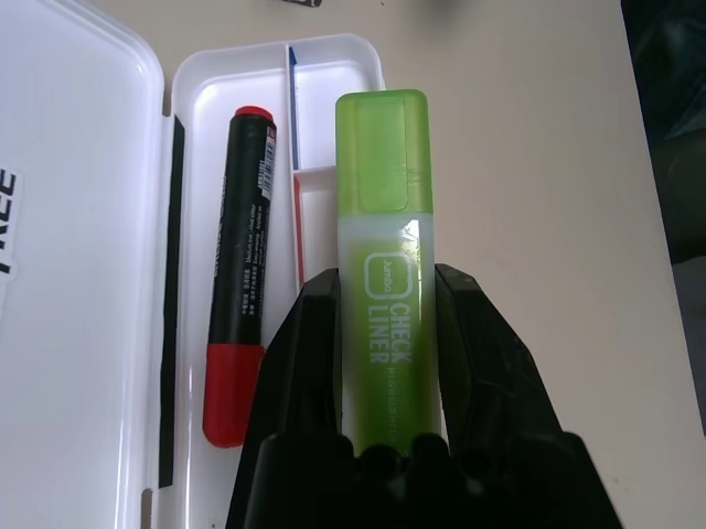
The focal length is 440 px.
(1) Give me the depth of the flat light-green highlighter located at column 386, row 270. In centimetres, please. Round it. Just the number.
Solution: 11
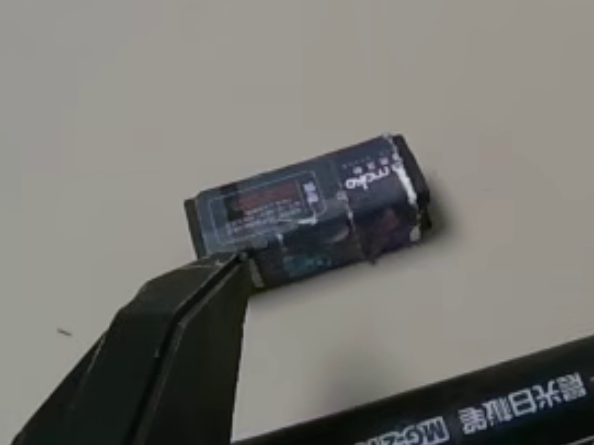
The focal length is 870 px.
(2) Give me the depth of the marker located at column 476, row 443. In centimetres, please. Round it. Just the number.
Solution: 13
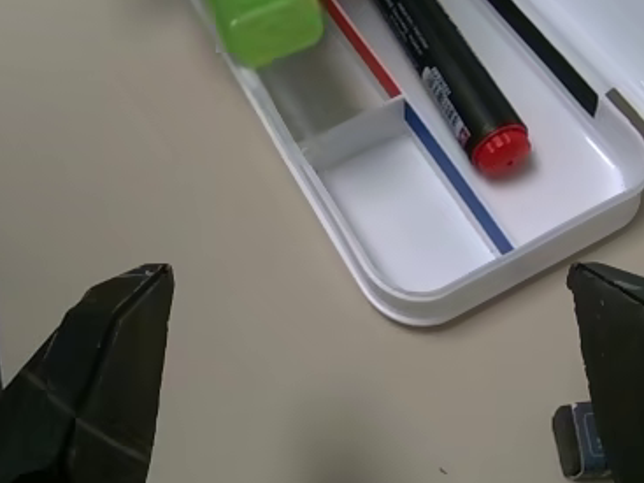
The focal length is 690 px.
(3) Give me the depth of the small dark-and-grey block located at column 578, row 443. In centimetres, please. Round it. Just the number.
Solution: 15
